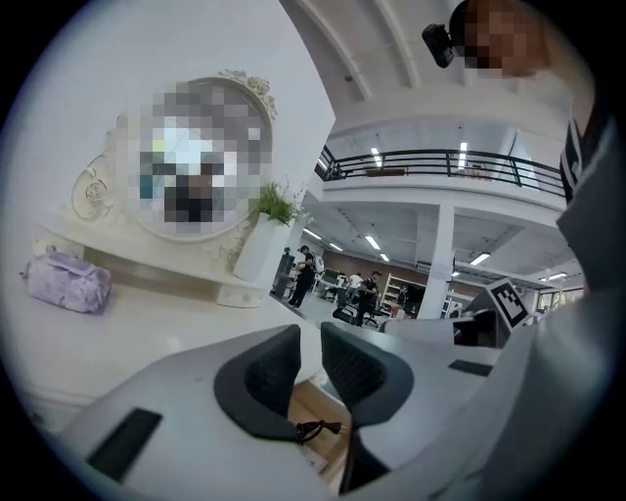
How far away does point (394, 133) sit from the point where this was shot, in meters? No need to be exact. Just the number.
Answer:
3.55
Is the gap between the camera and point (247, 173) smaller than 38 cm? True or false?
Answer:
False.
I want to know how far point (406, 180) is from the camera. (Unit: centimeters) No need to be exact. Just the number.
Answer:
201
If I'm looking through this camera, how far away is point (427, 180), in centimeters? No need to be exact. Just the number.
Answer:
179
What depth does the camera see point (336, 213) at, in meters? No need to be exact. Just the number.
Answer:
3.83
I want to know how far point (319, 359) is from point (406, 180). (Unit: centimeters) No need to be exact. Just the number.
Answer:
265
